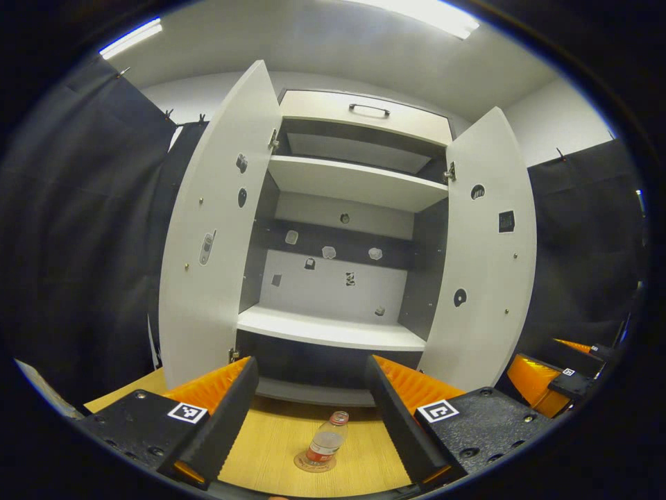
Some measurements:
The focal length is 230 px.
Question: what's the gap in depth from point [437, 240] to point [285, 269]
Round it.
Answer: 0.15 m

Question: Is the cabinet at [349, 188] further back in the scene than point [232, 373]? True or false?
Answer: True

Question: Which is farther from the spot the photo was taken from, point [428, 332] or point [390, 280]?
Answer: Point [390, 280]

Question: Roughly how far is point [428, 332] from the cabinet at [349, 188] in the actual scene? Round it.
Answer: 0.50 m

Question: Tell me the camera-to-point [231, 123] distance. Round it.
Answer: 0.27 m

